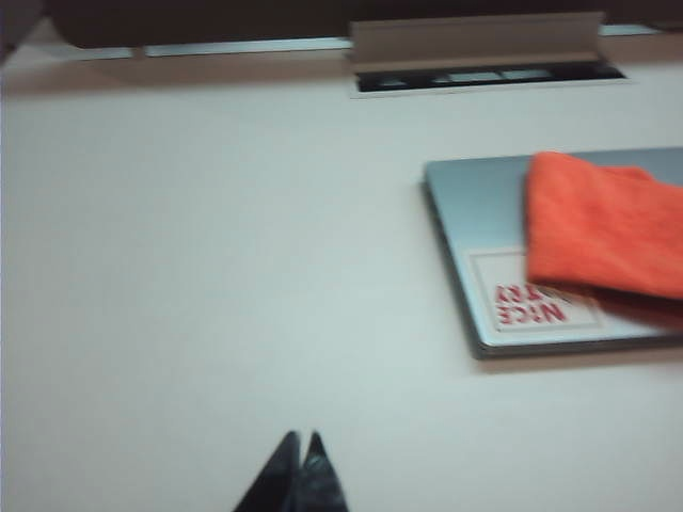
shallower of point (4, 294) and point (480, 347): point (480, 347)
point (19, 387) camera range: 35 cm
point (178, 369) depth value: 36 cm
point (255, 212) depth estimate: 48 cm
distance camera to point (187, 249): 45 cm
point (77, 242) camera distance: 46 cm
